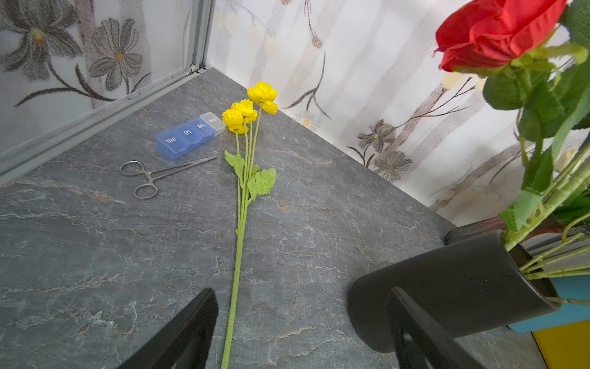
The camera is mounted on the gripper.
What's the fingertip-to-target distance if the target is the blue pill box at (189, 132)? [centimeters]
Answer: The blue pill box at (189, 132) is 31.5 cm away.
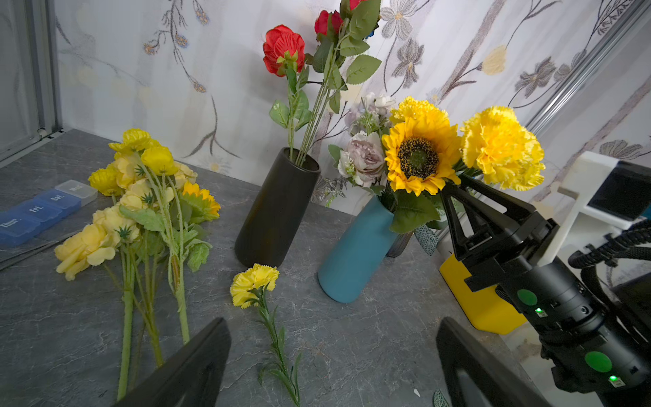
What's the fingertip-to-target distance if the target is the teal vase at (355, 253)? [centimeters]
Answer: The teal vase at (355, 253) is 31.6 cm away.
